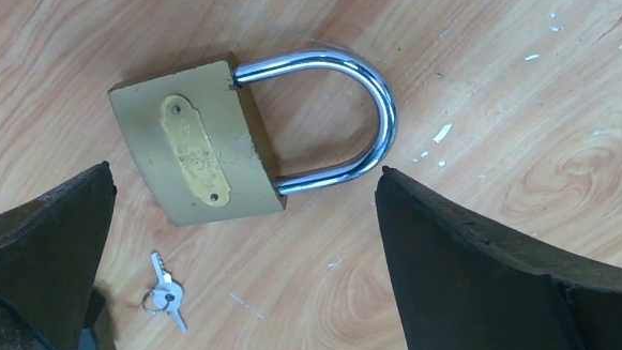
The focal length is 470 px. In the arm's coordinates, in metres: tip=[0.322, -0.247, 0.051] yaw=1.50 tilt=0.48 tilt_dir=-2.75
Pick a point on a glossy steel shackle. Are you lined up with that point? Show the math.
Glossy steel shackle: at (308, 59)
Where the gripper would land: (259, 140)
Gap right in the image: about 0.015 m
Gap up in the image: about 0.031 m
Image right, in the arm's axes = (cos(yaw), sin(yaw)) = (cos(1.50), sin(1.50)) = (0.071, 0.997)
Image up, in the arm's axes = (-sin(yaw), cos(yaw)) = (-0.997, 0.071)
Move = gap right * image right + gap up * image up = 0.015 * (0.071, 0.997) + 0.031 * (-0.997, 0.071) = (-0.030, 0.017) m
Target = tip + move = (0.322, -0.247) + (-0.030, 0.017) = (0.292, -0.230) m
Length of the move = sqrt((-0.030)^2 + 0.017^2) = 0.034 m
Lined up (within 0.02 m)? 0.034 >= 0.02, so no
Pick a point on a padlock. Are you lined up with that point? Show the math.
Padlock: at (188, 118)
Where the gripper would land: (259, 140)
Gap right in the image: about -0.026 m
Gap up in the image: about 0.007 m
Image right, in the arm's axes = (cos(yaw), sin(yaw)) = (cos(1.50), sin(1.50)) = (0.071, 0.997)
Image up, in the arm's axes = (-sin(yaw), cos(yaw)) = (-0.997, 0.071)
Move = gap right * image right + gap up * image up = -0.026 * (0.071, 0.997) + 0.007 * (-0.997, 0.071) = (-0.009, -0.025) m
Target = tip + move = (0.322, -0.247) + (-0.009, -0.025) = (0.313, -0.272) m
Length of the move = sqrt((-0.009)^2 + (-0.025)^2) = 0.027 m
Lined up (within 0.02 m)? 0.027 >= 0.02, so no
